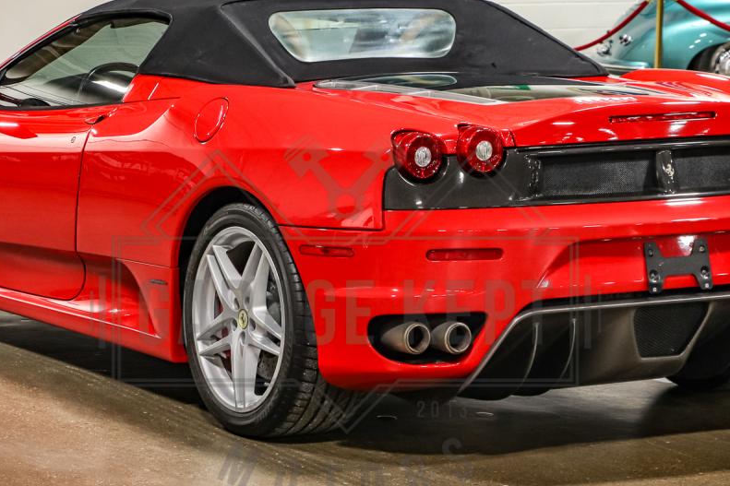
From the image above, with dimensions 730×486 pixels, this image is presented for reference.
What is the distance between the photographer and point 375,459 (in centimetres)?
403

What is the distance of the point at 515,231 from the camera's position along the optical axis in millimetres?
3724

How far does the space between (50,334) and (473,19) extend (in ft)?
6.41

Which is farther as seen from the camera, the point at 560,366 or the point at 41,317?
the point at 41,317

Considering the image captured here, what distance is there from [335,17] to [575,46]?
45.0ft

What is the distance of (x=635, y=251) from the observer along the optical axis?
3840mm

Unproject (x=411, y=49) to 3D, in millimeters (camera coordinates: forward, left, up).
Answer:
(4652, -138, 580)

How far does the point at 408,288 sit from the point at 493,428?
769mm

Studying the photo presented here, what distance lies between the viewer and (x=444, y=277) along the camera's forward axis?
3721 mm

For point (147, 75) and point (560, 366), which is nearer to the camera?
point (560, 366)

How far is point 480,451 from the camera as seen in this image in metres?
4.11

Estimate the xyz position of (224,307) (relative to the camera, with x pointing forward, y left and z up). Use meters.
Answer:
(4.19, 0.38, -0.17)

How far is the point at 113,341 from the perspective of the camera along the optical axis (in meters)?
4.68

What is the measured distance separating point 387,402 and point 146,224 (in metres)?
0.89

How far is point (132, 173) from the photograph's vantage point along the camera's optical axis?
4.43m

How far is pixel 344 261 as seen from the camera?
3.79 m

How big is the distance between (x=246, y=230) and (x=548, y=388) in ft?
2.88

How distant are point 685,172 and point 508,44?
104 centimetres

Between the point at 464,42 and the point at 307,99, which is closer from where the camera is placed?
the point at 307,99

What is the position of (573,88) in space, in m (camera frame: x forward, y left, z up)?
(4.20, -0.56, 0.42)

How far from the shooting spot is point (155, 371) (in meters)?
5.03
